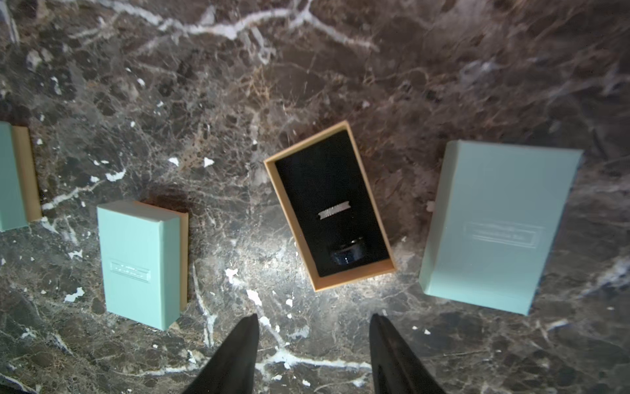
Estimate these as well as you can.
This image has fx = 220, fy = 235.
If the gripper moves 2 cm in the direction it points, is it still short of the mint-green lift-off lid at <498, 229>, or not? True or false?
True.
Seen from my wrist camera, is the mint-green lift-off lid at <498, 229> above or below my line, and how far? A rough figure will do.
Up 3 cm.
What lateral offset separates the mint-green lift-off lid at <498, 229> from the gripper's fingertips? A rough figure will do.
Right 9 cm.
